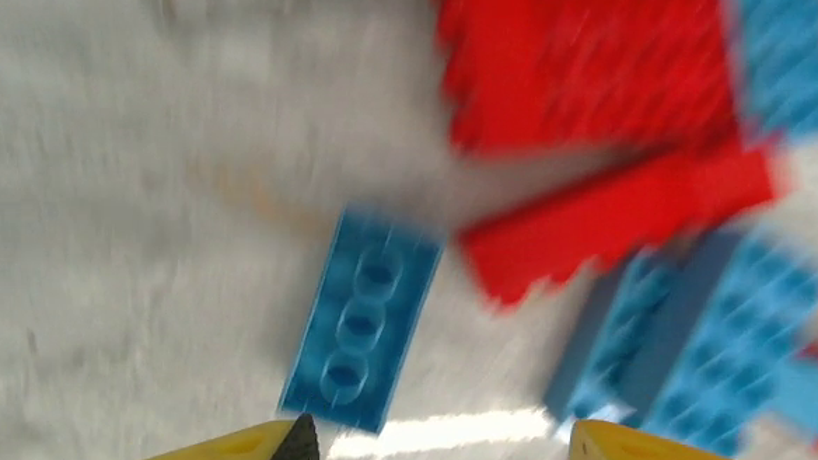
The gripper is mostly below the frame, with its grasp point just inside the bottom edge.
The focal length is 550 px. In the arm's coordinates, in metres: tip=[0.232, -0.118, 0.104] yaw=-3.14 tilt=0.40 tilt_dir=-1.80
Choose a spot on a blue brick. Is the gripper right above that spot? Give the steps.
Blue brick: at (383, 262)
Going straight down, the gripper lands at: (416, 349)
Gap right in the image ≈ -0.009 m
Gap up in the image ≈ 0.026 m
Image right, in the arm's axes = (cos(yaw), sin(yaw)) = (cos(-3.14), sin(-3.14)) = (-1.000, -0.002)
Image up, in the arm's axes = (-sin(yaw), cos(yaw)) = (0.002, -1.000)
Move = gap right × image right + gap up × image up = -0.009 × (-1.000, -0.002) + 0.026 × (0.002, -1.000) = (0.009, -0.026) m
Goal = tip + move = (0.232, -0.118) + (0.009, -0.026) = (0.241, -0.144) m
Length of the move = √(0.009² + (-0.026)²) = 0.028 m
Lined up (within 0.02 m)? 0.028 ≥ 0.02, so no
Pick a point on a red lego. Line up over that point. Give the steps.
Red lego: at (581, 31)
Going straight down, the gripper lands at: (416, 349)
Gap right in the image ≈ 0.048 m
Gap up in the image ≈ 0.093 m
Image right, in the arm's axes = (cos(yaw), sin(yaw)) = (cos(-3.14), sin(-3.14)) = (-1.000, -0.002)
Image up, in the arm's axes = (-sin(yaw), cos(yaw)) = (0.002, -1.000)
Move = gap right × image right + gap up × image up = 0.048 × (-1.000, -0.002) + 0.093 × (0.002, -1.000) = (-0.048, -0.093) m
Goal = tip + move = (0.232, -0.118) + (-0.048, -0.093) = (0.184, -0.211) m
Length of the move = √((-0.048)² + (-0.093)²) = 0.105 m
Lined up already (within 0.02 m)? 0.105 ≥ 0.02, so no
